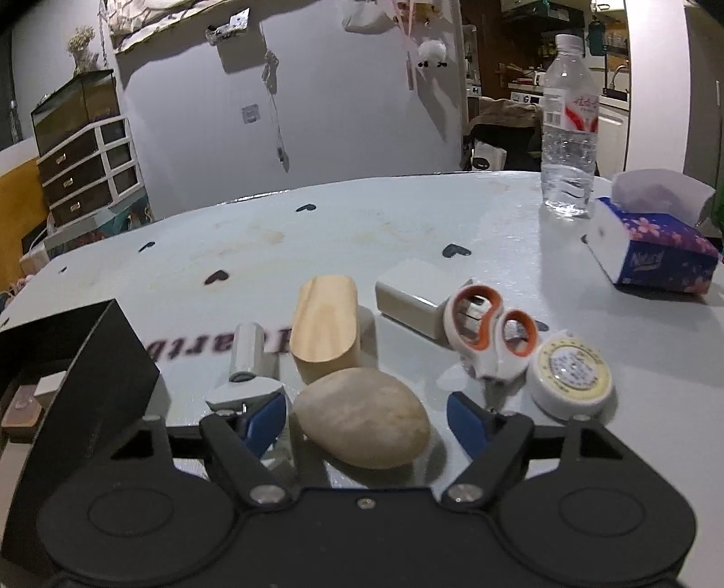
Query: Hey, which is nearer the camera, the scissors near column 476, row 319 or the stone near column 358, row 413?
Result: stone
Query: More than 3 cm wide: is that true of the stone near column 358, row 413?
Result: Yep
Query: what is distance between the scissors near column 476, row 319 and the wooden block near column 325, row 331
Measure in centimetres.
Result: 9.0
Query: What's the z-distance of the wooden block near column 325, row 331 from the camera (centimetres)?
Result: 19.5
